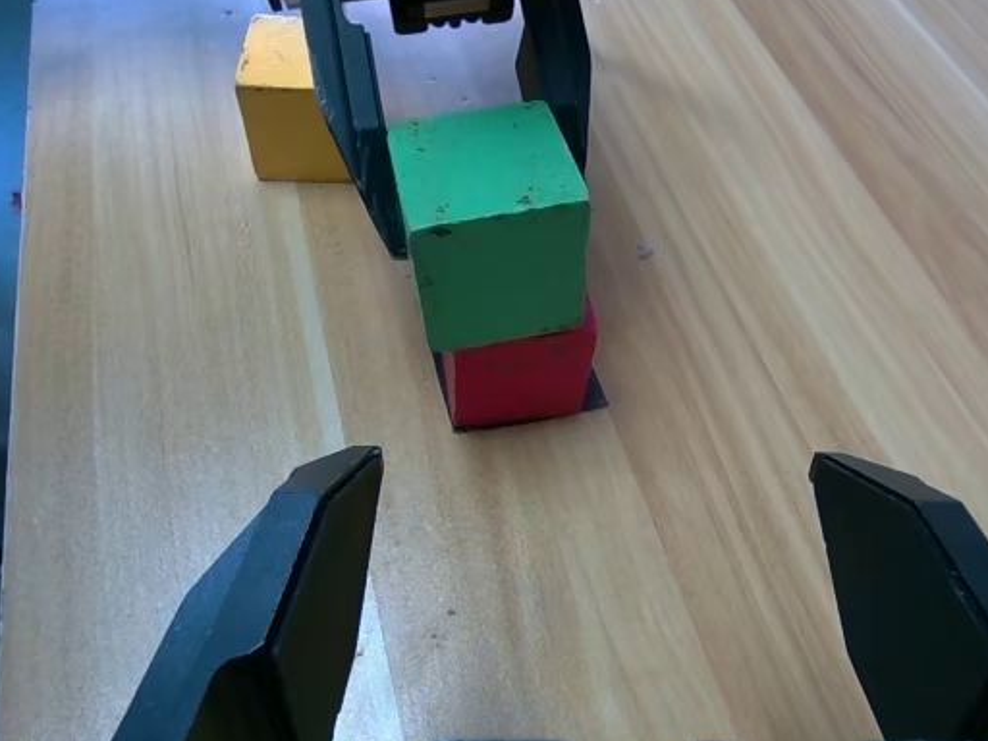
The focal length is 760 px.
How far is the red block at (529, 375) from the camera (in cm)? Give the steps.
Actual size ~ 4.4 cm
Endpoints: (450, 407), (595, 349)
Apparent size = sqrt((595 - 450)**2 + (407 - 349)**2) = 156 px
Depth = focal length * actual size / apparent size = 760 * 4.4 / 156 = 21.4 cm
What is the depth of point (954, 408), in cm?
24.8
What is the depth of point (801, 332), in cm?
26.0
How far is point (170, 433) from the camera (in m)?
0.219
